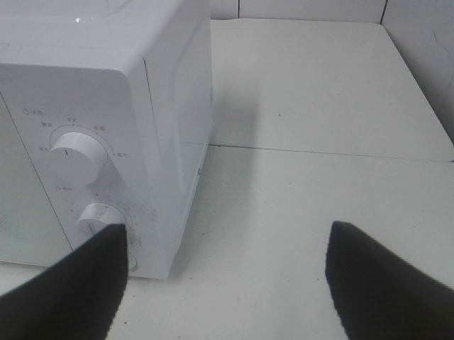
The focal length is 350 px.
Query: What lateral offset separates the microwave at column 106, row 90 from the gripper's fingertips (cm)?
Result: 7.5 cm left
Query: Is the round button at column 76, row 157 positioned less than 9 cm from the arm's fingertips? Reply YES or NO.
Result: NO
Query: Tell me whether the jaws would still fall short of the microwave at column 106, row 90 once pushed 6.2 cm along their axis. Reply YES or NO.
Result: YES
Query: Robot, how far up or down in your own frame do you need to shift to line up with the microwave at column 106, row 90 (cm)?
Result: 3.0 cm up
